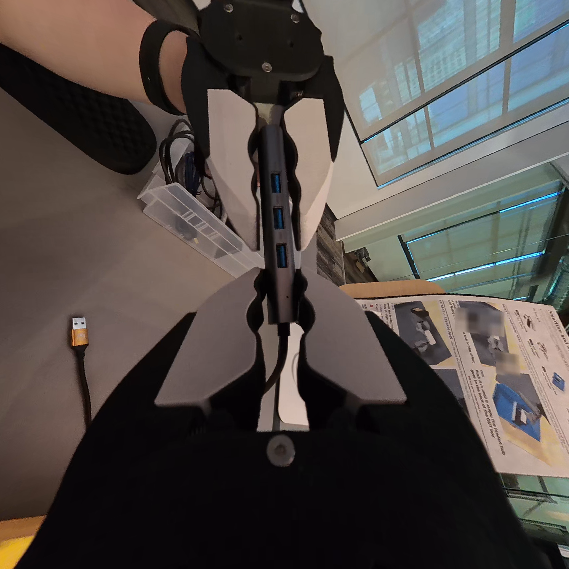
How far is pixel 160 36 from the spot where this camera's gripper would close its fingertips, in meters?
0.225

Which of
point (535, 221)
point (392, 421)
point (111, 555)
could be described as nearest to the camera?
point (111, 555)

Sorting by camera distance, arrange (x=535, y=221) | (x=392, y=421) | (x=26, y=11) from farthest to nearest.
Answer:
(x=535, y=221) → (x=26, y=11) → (x=392, y=421)

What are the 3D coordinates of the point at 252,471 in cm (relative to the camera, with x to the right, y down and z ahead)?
(-0.6, 3.7, 4.7)

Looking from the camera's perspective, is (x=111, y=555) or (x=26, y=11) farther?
(x=26, y=11)

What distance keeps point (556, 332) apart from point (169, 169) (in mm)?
732

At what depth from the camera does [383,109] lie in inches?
99.74

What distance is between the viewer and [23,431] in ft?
0.691

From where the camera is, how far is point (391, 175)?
124.38 inches

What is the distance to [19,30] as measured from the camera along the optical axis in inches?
8.34

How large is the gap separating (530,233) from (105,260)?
5.677 metres

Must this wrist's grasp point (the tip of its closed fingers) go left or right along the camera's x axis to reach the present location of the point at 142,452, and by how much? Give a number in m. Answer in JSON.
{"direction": "left", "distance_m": 0.030}

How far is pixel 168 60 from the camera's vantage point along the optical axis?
199 millimetres

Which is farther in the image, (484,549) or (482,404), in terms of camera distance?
(482,404)

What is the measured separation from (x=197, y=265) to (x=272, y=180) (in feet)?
1.055

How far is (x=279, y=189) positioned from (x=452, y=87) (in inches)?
132.18

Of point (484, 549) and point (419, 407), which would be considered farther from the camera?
point (419, 407)

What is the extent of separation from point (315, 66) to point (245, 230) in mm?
110

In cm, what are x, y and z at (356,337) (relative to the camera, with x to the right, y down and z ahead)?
(2.5, 1.8, 8.3)

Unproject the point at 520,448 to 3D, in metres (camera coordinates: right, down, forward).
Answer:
(0.342, 0.238, 0.346)

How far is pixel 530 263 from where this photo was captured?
4.550 metres

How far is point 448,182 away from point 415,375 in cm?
372.1

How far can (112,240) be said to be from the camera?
312 millimetres

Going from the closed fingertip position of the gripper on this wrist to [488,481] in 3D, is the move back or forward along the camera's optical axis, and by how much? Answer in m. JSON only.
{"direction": "back", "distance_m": 0.096}

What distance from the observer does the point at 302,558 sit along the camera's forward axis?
0.123 feet

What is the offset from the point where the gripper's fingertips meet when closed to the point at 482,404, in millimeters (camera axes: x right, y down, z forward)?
(315, 197, 232)

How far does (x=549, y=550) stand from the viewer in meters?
0.553
